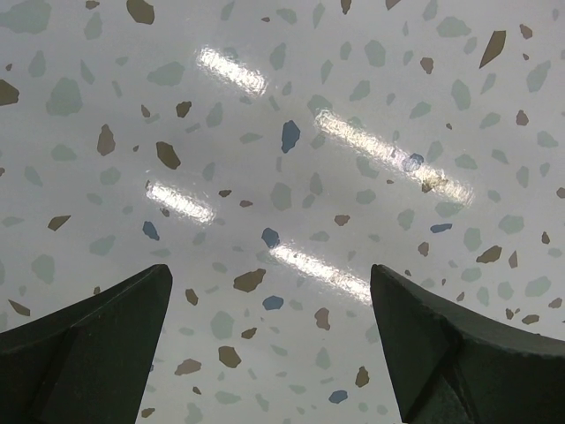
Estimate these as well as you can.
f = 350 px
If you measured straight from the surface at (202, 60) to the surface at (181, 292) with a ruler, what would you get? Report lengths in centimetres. 16.5 cm
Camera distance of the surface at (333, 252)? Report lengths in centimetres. The surface at (333, 252) sits about 25.5 cm away.
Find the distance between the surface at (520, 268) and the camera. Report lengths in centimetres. It's 26.3 cm away.
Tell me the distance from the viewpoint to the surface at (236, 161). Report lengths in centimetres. Depth: 23.9 cm.
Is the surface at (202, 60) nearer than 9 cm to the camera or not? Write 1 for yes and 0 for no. 0
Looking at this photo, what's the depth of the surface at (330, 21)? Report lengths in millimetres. The surface at (330, 21) sits about 222 mm away.
